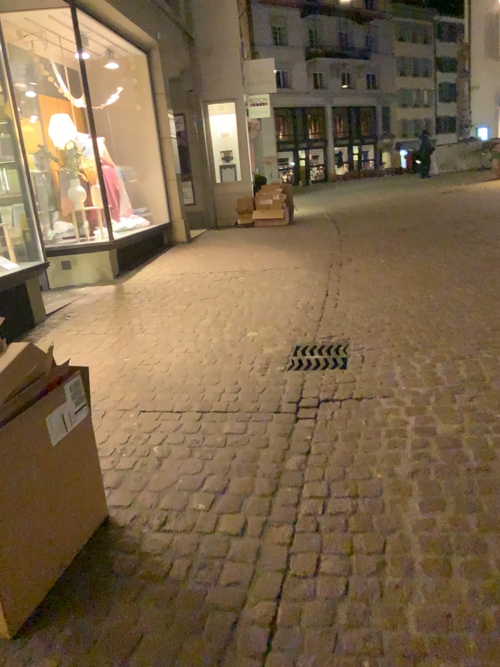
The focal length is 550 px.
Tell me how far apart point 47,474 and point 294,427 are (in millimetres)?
1260

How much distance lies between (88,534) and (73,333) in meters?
2.59

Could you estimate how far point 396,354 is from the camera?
3326mm

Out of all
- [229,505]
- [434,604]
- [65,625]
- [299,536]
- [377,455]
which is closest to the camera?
[434,604]

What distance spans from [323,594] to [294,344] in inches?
85.1

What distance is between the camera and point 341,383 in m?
3.06

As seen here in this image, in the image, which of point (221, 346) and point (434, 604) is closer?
point (434, 604)

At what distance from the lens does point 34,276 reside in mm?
4531

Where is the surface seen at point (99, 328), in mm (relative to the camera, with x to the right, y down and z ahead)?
(-1209, 17, 4457)

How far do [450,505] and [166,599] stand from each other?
1.02 meters

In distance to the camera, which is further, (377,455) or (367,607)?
(377,455)

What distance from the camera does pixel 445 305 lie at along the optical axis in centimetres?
408

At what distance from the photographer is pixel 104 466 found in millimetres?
2451

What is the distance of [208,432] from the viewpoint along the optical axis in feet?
8.86

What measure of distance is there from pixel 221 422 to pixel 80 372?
38.8 inches

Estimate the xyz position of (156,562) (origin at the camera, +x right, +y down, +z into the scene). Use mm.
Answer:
(-317, 811, 1894)

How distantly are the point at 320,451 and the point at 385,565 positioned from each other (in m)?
0.74

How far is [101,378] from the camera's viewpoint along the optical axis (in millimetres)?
3467

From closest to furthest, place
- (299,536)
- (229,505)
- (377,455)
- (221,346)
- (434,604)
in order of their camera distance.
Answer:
1. (434,604)
2. (299,536)
3. (229,505)
4. (377,455)
5. (221,346)

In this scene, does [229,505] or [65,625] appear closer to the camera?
[65,625]

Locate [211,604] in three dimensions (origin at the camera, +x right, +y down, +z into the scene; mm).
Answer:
(-117, 861, 1709)

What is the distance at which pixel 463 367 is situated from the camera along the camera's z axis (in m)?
2.98

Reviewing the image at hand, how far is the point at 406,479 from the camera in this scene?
213cm
